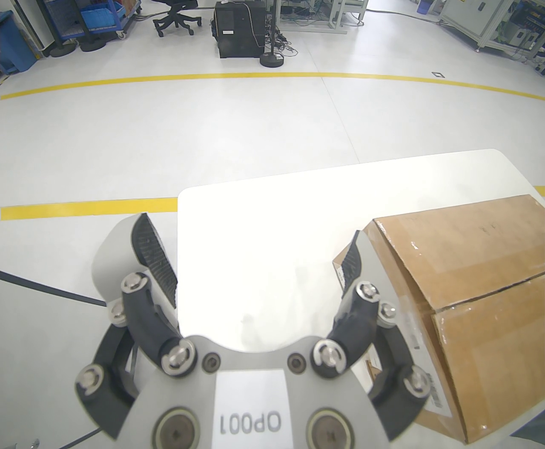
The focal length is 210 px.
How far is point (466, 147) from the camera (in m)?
1.53
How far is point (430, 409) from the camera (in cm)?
19.2
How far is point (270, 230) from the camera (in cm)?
42.9
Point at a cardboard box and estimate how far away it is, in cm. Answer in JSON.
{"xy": [464, 271], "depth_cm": 20.8}
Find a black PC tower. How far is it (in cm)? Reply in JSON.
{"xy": [239, 21], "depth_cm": 182.1}
